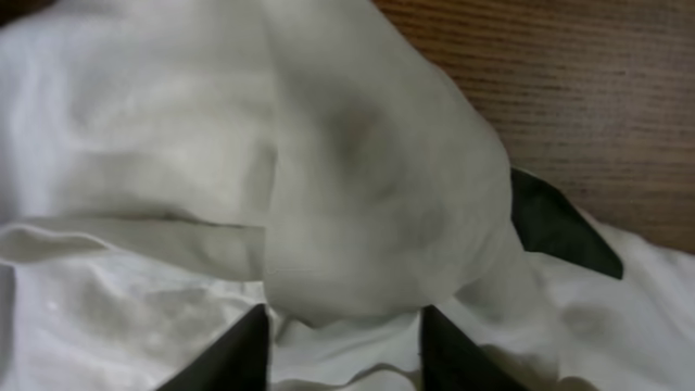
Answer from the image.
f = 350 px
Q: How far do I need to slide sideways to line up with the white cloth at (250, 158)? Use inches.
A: Something like 1.1 inches left.
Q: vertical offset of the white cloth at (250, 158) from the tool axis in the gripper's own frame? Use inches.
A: Shift 1.4 inches up.
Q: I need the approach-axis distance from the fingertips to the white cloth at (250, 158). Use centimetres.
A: 2.8 centimetres ahead.
